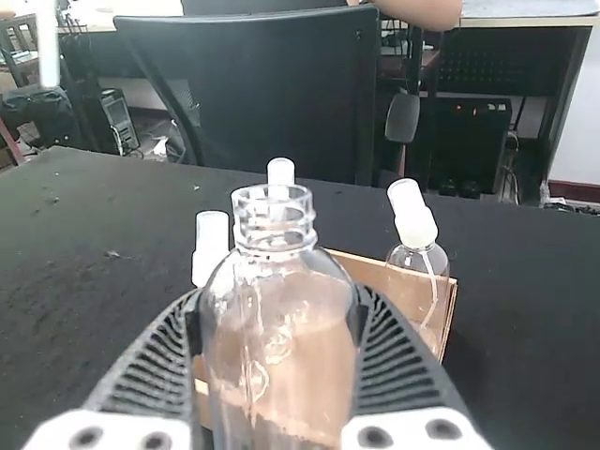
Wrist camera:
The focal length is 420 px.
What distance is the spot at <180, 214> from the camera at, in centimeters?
Roughly 53.2 centimeters.
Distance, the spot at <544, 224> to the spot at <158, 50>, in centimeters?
It comes to 65.8 centimeters.
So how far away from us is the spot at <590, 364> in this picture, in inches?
Close to 11.8 inches.
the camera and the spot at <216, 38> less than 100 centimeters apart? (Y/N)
Y.
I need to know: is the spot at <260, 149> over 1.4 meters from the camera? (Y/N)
N.
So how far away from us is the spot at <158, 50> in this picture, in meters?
About 0.749 meters.
